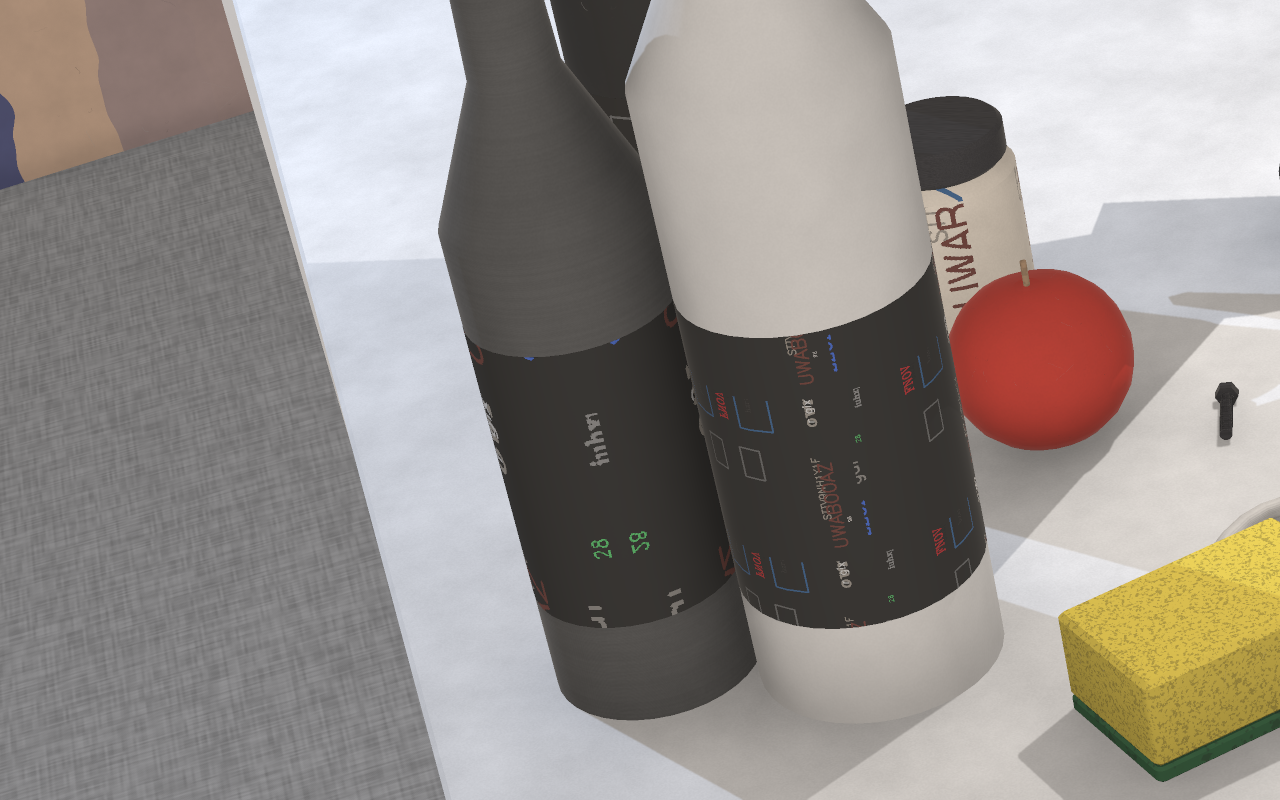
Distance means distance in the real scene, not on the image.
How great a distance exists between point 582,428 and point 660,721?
12.1cm

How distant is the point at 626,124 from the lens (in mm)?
1311

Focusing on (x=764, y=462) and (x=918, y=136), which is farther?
(x=918, y=136)

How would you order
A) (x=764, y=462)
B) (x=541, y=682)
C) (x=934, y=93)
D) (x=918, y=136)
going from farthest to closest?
(x=934, y=93)
(x=918, y=136)
(x=541, y=682)
(x=764, y=462)

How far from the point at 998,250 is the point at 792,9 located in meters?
0.307

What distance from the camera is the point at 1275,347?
4.446 feet

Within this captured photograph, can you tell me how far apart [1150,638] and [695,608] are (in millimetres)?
165

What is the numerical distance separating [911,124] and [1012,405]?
14.2cm

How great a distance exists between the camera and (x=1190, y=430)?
51.80 inches

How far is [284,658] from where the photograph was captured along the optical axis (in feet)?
9.995

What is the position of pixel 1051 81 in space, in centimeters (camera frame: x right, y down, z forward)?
(19.0, -14.7, 160.0)

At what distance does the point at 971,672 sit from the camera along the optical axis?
120.0cm

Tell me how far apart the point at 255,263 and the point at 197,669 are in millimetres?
784

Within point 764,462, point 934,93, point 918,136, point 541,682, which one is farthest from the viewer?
point 934,93

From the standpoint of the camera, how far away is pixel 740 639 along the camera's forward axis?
123.0 centimetres

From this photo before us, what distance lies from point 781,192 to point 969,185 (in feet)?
0.900

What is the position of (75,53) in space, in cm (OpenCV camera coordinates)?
(-65.2, -40.0, 400.9)

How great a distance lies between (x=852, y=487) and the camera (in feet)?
3.768

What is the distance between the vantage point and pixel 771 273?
43.68 inches

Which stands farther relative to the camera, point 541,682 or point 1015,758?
point 541,682

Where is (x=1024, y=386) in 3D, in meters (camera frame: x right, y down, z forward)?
(0.142, -0.005, 1.287)

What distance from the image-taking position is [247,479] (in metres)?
3.337

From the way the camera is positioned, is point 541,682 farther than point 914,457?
Yes
